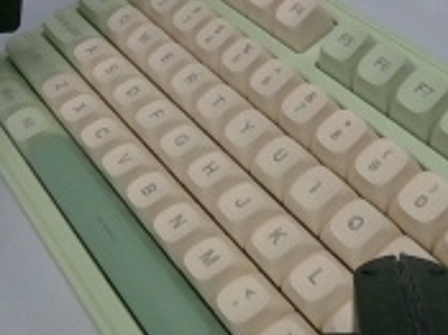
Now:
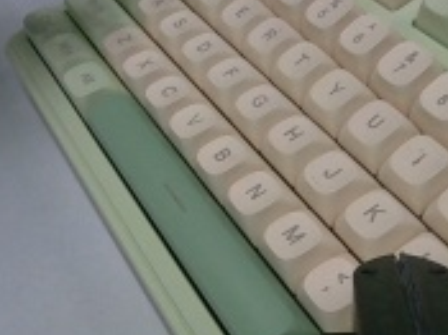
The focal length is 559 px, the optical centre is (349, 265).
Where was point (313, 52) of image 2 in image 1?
[228, 93]
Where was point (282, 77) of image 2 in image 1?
[202, 117]
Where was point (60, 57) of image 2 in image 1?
[3, 102]
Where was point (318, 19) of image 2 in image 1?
[232, 63]
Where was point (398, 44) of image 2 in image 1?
[299, 86]
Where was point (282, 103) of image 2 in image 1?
[202, 141]
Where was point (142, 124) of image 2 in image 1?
[78, 163]
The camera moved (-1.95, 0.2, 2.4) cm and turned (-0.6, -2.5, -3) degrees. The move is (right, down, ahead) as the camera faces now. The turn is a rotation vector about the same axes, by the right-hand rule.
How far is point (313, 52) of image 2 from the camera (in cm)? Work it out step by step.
In image 1: (228, 93)
Lens distortion: small
Corrected for the turn = (228, 93) rotated by (0.6, 2.5, 3) degrees = (262, 83)
Parallax in x = 262 - 313 = -51 px
Pixels from centre = 262 - 349 = -87 px
Depth = (focal length * move right - pixels from centre * move ahead) / parallax = (559 * (-1.95) - (-87) * 2.4) / (-51) = (-1090.05 - (-208.8)) / (-51) = -881.25 / (-51) = 17.3 cm
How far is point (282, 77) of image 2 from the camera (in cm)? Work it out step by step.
In image 1: (202, 117)
Lens distortion: small
Corrected for the turn = (202, 117) rotated by (0.6, 2.5, 3) degrees = (235, 105)
Parallax in x = 235 - 282 = -47 px
Pixels from centre = 235 - 349 = -114 px
Depth = (focal length * move right - pixels from centre * move ahead) / parallax = (559 * (-1.95) - (-114) * 2.4) / (-47) = (-1090.05 - (-273.6)) / (-47) = -816.45 / (-47) = 17.4 cm
